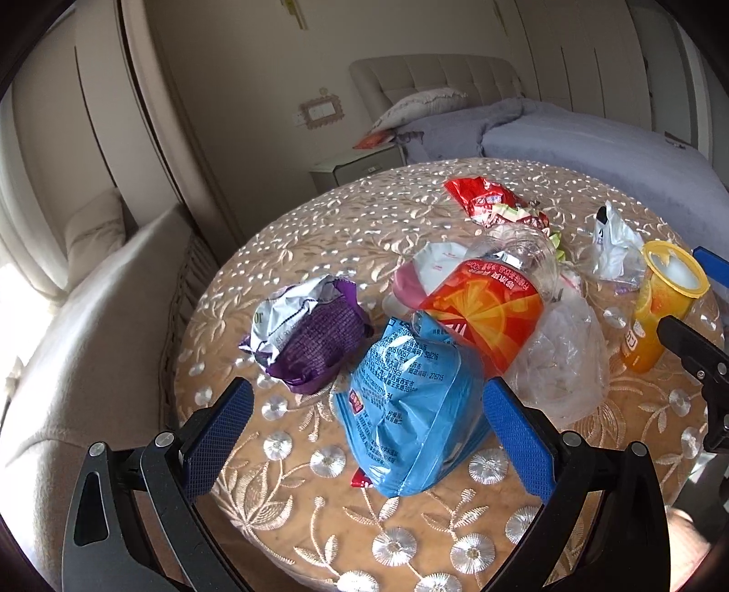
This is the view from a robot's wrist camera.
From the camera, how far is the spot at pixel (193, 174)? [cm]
83 cm.
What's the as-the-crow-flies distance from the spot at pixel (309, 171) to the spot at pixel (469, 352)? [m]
1.76 m.
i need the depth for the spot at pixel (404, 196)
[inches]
19 in.
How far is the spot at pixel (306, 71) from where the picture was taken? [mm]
1261 mm.
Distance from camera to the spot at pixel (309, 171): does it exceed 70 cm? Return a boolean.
True
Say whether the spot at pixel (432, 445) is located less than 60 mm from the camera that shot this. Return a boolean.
False
